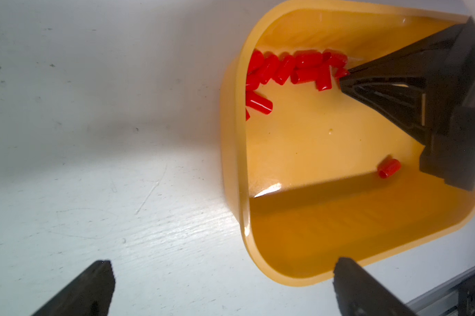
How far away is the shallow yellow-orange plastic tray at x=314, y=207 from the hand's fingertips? 14.7 cm
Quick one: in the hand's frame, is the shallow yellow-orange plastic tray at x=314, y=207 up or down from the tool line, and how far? down by 6.3 cm
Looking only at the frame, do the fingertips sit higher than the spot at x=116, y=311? yes
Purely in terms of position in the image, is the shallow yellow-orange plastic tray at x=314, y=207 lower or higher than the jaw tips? higher
